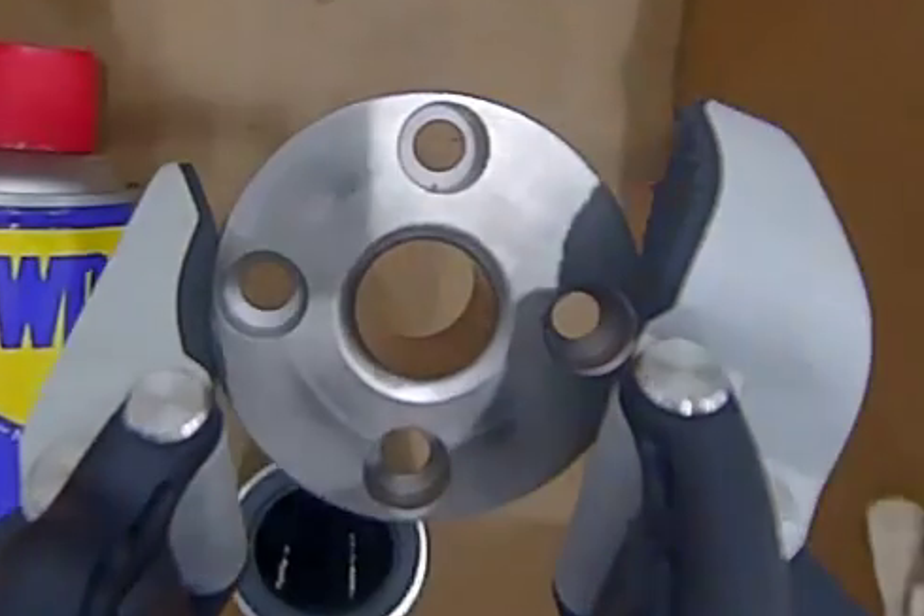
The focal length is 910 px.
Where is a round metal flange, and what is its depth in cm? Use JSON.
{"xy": [382, 437], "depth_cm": 11.4}
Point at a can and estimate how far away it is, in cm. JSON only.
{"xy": [4, 235], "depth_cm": 21.5}
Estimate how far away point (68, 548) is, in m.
0.080
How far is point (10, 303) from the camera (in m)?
0.217
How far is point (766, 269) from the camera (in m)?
0.095
